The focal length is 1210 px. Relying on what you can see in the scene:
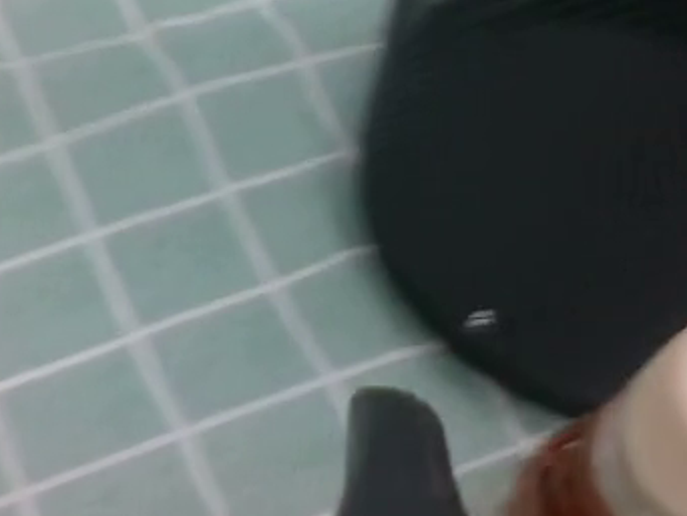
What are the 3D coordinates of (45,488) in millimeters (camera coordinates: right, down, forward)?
(-84, 66, 339)

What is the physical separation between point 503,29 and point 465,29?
15mm

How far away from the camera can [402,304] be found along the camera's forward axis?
39.1 cm

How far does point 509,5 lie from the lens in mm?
454

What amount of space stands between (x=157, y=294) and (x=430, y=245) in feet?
0.291

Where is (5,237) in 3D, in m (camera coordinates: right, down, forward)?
(-0.110, -0.006, 0.386)

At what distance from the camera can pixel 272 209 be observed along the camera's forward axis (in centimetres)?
40.5

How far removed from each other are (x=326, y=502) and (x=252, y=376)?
11.92 inches

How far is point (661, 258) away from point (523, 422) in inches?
3.02

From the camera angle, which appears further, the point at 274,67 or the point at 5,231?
the point at 274,67

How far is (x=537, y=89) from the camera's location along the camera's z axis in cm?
43.8

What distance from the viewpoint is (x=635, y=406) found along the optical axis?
0.688 ft

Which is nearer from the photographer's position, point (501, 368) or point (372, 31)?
point (501, 368)

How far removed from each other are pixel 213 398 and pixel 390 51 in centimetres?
11.7

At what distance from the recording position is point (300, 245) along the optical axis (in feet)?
1.310

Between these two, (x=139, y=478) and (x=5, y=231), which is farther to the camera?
(x=5, y=231)

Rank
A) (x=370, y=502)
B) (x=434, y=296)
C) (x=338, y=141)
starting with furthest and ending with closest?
1. (x=338, y=141)
2. (x=434, y=296)
3. (x=370, y=502)

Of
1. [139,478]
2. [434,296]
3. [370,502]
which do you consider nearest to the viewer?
[370,502]

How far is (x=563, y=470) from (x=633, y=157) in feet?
0.708

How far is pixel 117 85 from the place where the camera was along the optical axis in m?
0.426

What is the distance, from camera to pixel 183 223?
397mm

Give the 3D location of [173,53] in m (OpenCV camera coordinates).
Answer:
(-0.062, -0.075, 0.437)

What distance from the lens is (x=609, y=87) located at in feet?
1.458
